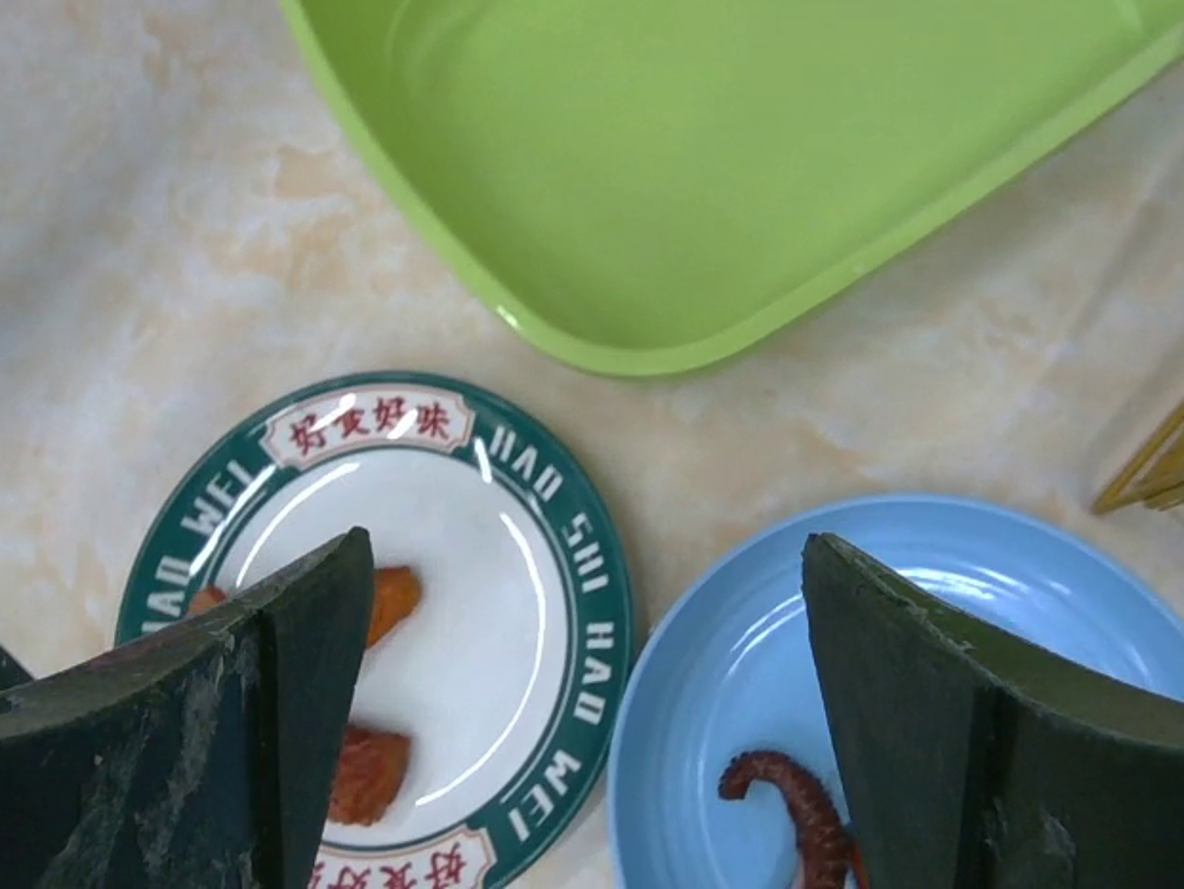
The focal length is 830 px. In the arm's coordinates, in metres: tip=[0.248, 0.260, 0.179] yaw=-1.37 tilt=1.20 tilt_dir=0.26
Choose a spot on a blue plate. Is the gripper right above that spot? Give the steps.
Blue plate: pixel (723, 697)
Where the gripper would land: (656, 628)
Error right in the image ≈ 0.022 m
Error up in the image ≈ -0.023 m
Image right, in the arm's axes = (cos(yaw), sin(yaw)) = (cos(-1.37), sin(-1.37)) = (0.199, -0.980)
Image up, in the arm's axes = (-sin(yaw), cos(yaw)) = (0.980, 0.199)
Move = error right × image right + error up × image up = 0.022 × (0.199, -0.980) + (-0.023) × (0.980, 0.199) = (-0.018, -0.026) m
Target = tip + move = (0.248, 0.260) + (-0.018, -0.026) = (0.230, 0.234) m
Length of the move = √((-0.018)² + (-0.026)²) = 0.032 m
Lined up (within 0.02 m)? 0.032 ≥ 0.02, so no
